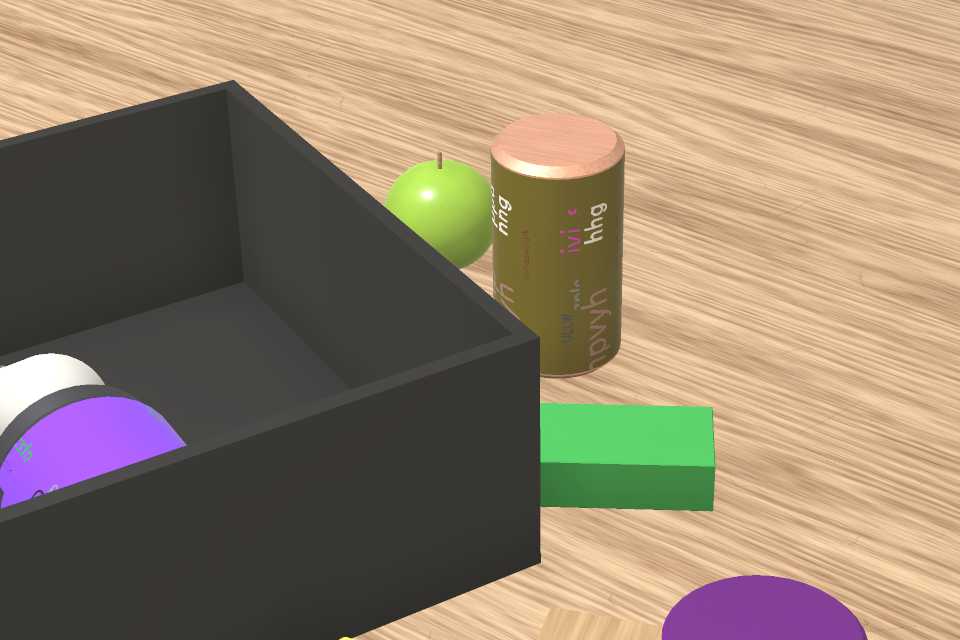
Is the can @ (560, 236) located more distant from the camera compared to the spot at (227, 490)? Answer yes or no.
yes
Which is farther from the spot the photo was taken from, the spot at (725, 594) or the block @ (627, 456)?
The block @ (627, 456), by depth.
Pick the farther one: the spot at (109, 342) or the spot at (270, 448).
The spot at (109, 342) is deeper.
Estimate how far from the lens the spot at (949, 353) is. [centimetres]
105.5 centimetres or so.
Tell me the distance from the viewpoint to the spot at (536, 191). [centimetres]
I'd estimate 98.2 centimetres.
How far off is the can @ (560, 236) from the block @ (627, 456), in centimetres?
Around 12.1 centimetres, point to point.
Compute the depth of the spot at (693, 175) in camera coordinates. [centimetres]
About 122.6 centimetres from the camera.
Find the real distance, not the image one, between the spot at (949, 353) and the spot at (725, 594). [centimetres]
That's roughly 37.5 centimetres.
